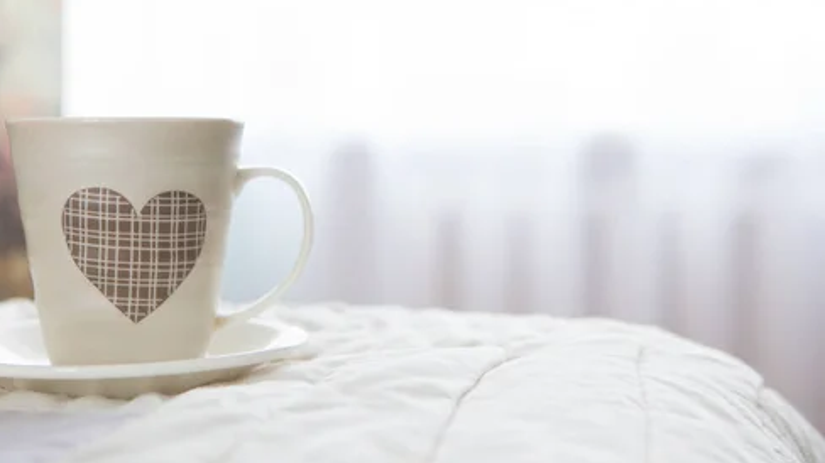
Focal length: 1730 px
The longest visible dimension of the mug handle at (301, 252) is 2.4 inches.
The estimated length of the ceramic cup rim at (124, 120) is 3.6 inches.
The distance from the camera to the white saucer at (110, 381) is 24.7 inches.
